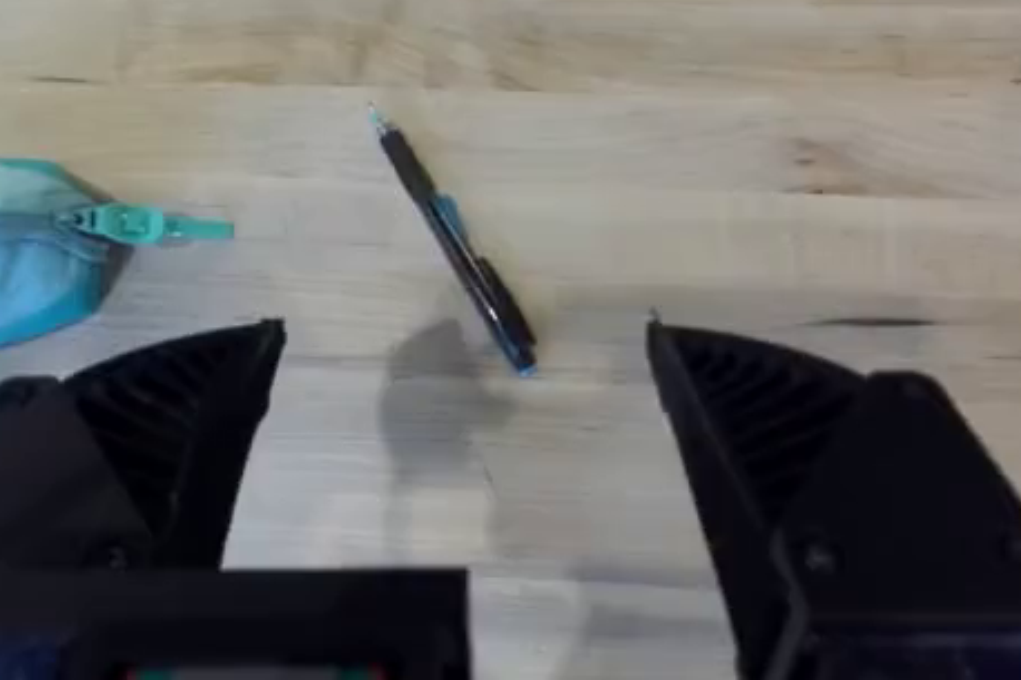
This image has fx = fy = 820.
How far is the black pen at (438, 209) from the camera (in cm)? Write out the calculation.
Real size ≈ 14.1 cm
Endpoints: (383, 116), (534, 369)
Apparent size = sqrt((534 - 383)^2 + (369 - 116)^2) = 295 px
Depth = focal length * real size / apparent size = 820 * 14.1 / 295 = 39.2 cm
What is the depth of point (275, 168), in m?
0.396
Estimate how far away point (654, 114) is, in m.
0.386
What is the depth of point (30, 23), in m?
0.412
